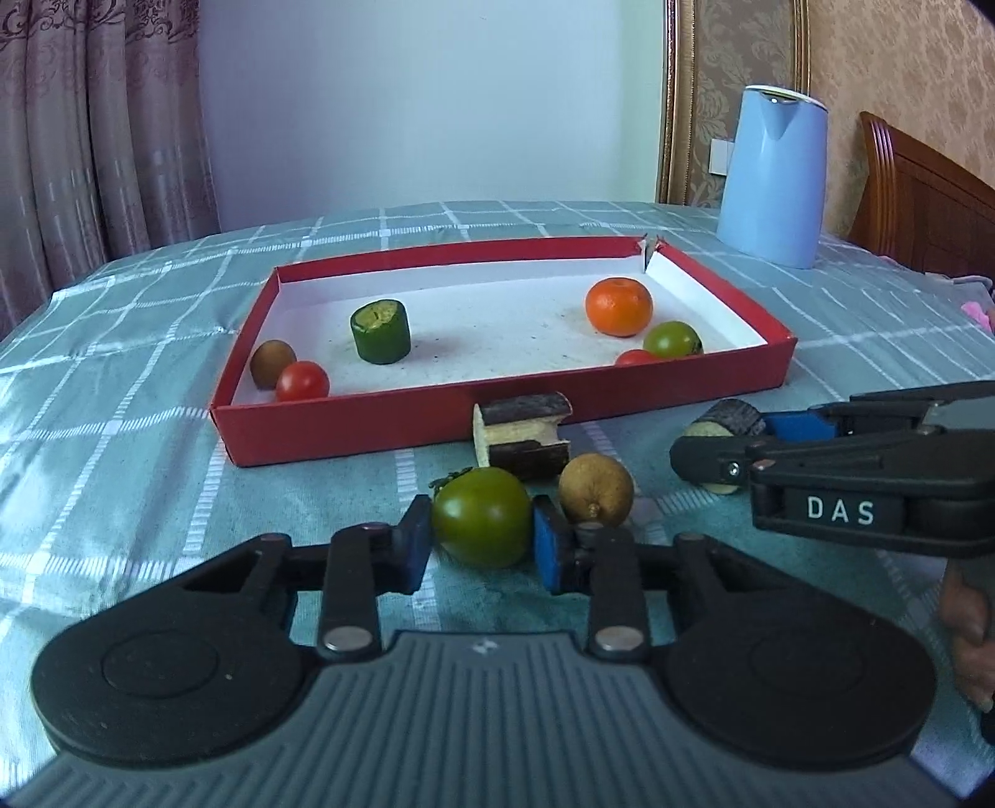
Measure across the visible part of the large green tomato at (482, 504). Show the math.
Physical size ≈ 3.2 cm
Edge pixels: (482, 467), (482, 568)
Size in the image = 568 - 467 = 101 px
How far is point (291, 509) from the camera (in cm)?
17.4
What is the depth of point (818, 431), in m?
0.16
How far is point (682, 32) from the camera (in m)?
0.74
